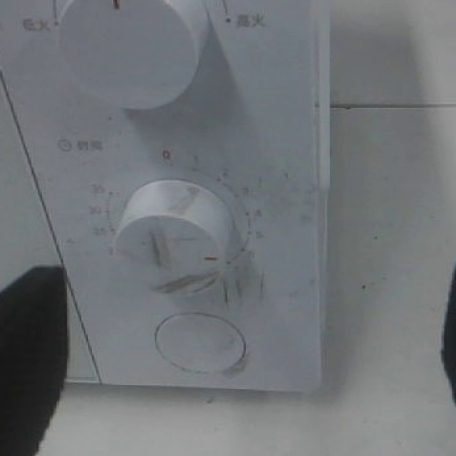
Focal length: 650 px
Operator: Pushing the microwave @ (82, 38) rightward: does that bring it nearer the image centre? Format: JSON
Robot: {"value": "yes"}
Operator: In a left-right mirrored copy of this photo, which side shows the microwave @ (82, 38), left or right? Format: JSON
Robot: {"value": "right"}
